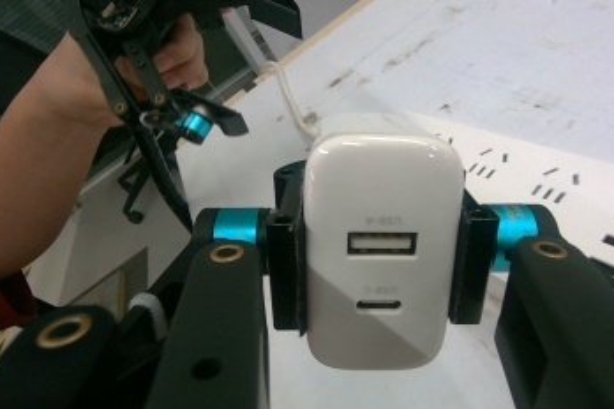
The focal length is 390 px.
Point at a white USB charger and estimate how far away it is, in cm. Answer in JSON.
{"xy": [376, 256], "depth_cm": 9.0}
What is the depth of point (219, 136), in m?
0.517
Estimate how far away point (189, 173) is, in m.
0.488
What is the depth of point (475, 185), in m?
0.229
